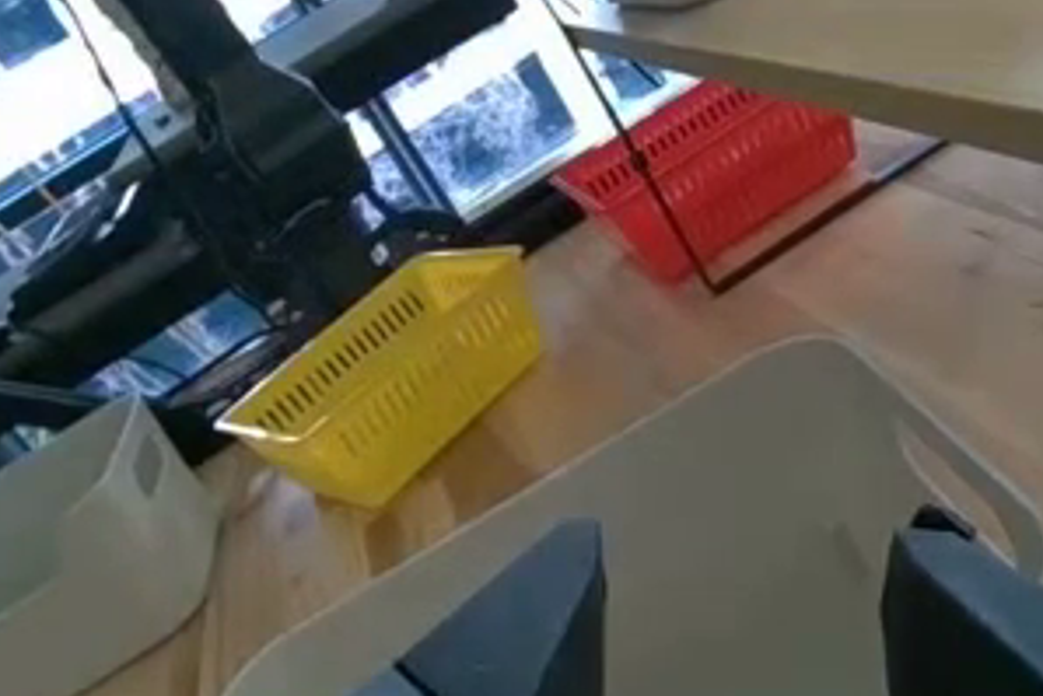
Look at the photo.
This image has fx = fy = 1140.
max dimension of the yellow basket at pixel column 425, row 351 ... 15.1cm.
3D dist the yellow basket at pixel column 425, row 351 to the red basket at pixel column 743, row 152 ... 19.0cm.
